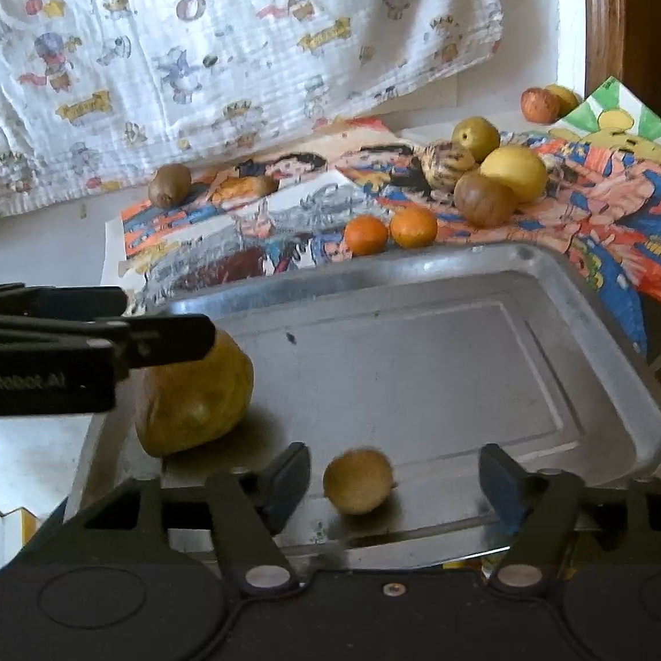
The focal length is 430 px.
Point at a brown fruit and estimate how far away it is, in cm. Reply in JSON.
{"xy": [483, 200], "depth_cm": 32.2}
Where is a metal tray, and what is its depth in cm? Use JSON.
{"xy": [429, 356], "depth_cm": 23.7}
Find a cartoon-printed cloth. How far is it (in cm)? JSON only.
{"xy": [78, 73], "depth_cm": 31.9}
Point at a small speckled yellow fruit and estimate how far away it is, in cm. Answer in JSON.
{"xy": [515, 166], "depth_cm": 34.5}
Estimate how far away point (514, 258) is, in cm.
28.4
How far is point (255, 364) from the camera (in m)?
0.247
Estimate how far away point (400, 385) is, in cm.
22.4
